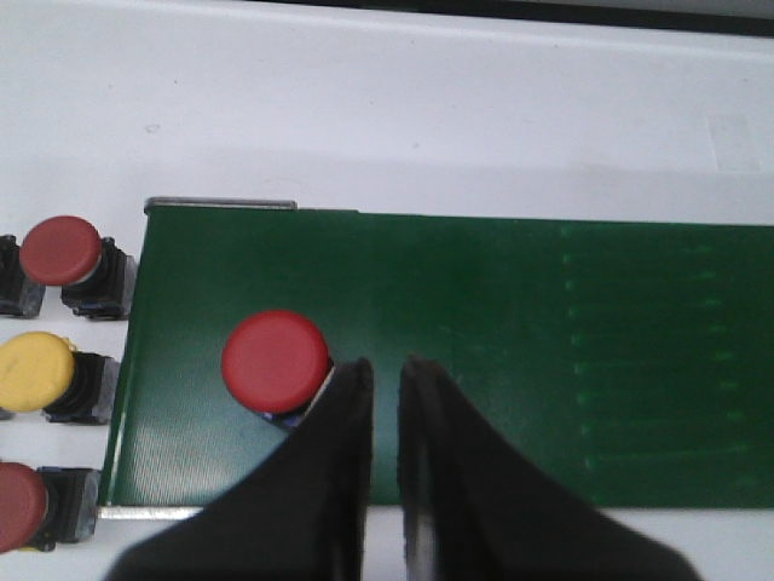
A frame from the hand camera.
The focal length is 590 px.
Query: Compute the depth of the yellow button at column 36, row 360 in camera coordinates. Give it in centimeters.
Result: 27.7 cm
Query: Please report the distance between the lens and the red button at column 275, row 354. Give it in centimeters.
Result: 24.7 cm
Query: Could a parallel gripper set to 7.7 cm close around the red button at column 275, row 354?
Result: yes
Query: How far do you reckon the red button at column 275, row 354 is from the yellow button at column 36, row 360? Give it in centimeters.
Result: 12.0 cm
